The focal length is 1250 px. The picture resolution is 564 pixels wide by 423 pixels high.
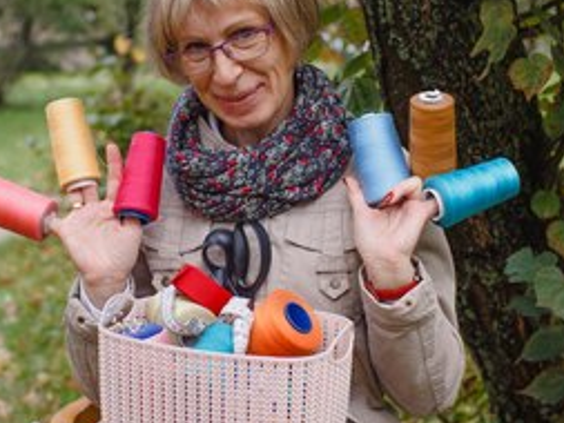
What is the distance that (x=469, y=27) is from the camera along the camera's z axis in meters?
2.69

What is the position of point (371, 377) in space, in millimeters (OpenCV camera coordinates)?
(155, 289, 2185)

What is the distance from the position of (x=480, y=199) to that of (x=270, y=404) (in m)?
0.50

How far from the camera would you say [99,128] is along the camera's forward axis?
6.01m

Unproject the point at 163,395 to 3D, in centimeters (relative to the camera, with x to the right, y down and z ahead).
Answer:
(-17, 27, 184)

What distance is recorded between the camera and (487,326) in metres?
2.93

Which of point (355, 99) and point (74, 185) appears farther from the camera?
point (355, 99)

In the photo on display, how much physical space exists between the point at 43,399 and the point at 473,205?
3619 mm

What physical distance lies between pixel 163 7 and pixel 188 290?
0.54 meters

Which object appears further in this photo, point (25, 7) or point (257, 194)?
point (25, 7)

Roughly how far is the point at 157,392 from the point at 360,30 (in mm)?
1527

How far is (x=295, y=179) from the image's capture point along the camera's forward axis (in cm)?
212

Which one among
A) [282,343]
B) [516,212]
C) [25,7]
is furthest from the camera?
[25,7]

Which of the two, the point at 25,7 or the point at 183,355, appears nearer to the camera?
the point at 183,355

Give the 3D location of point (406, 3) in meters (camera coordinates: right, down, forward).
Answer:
(0.27, -0.45, 2.68)

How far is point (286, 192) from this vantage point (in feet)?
6.96

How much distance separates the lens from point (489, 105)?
2759 millimetres

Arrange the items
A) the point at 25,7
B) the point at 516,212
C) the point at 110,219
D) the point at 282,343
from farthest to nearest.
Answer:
the point at 25,7 > the point at 516,212 > the point at 110,219 > the point at 282,343

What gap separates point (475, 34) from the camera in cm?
269

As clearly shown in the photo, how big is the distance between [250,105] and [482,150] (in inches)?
29.9

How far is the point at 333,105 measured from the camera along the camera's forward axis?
2.18 m

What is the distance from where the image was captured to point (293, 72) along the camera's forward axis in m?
2.25

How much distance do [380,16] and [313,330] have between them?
1072 mm
